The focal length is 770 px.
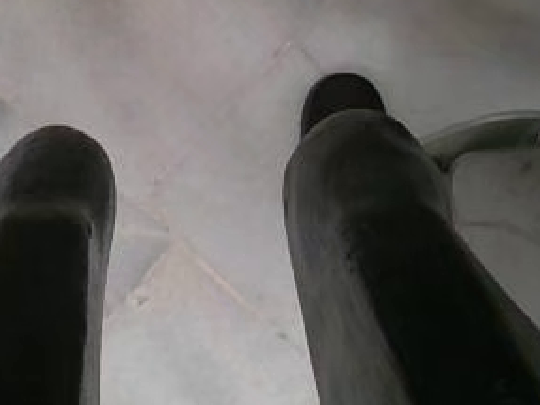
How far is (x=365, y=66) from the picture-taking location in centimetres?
60.7

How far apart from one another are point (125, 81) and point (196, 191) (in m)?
0.10

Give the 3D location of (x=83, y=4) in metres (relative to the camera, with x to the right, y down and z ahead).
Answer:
(-0.148, -0.158, 0.590)

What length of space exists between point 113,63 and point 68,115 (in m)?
0.06

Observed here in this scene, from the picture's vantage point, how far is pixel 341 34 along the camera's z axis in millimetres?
602

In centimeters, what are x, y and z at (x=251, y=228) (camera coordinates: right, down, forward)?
(-1.7, 2.1, 62.9)

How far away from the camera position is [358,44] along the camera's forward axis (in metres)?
0.60

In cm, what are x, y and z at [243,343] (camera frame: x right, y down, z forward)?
(-2.4, 11.5, 64.9)

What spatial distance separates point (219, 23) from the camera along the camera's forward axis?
1.959 feet

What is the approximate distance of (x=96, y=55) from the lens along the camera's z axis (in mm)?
598

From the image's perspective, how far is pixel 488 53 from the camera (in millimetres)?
610

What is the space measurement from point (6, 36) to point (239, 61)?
7.49 inches

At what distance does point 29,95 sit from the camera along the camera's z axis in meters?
0.60

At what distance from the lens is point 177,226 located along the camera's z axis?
627 millimetres

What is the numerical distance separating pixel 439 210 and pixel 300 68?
53.4 cm

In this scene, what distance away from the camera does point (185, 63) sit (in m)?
0.60

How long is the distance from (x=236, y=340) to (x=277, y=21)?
0.26 meters

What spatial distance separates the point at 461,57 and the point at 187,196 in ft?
0.78
